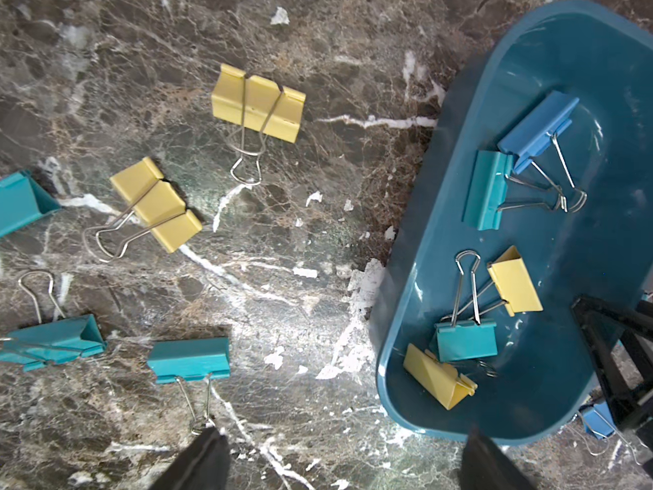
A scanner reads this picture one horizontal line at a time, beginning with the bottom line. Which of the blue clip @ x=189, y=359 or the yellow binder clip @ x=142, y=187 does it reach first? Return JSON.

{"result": "the blue clip"}

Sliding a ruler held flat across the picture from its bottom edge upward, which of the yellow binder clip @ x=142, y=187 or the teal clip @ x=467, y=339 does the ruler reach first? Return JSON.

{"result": "the teal clip"}

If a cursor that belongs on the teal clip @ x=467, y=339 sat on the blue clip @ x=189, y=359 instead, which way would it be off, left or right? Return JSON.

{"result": "left"}

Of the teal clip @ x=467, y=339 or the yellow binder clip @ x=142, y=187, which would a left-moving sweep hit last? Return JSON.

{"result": "the yellow binder clip"}

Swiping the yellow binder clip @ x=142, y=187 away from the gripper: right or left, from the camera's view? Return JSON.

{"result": "left"}

